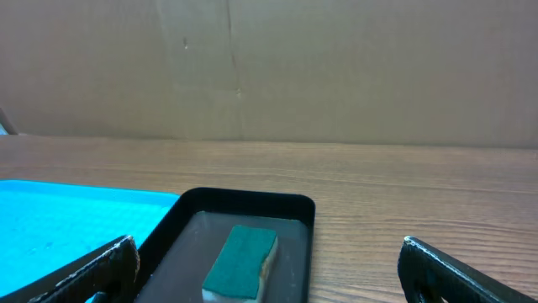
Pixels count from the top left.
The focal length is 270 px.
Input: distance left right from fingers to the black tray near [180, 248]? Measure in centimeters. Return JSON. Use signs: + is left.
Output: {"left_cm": 11.1}
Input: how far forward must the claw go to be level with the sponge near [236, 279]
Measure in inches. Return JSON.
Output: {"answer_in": 4.6}
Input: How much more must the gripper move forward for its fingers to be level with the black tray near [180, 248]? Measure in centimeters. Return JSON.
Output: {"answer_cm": 19.0}
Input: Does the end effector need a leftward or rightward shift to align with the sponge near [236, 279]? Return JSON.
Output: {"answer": "left"}
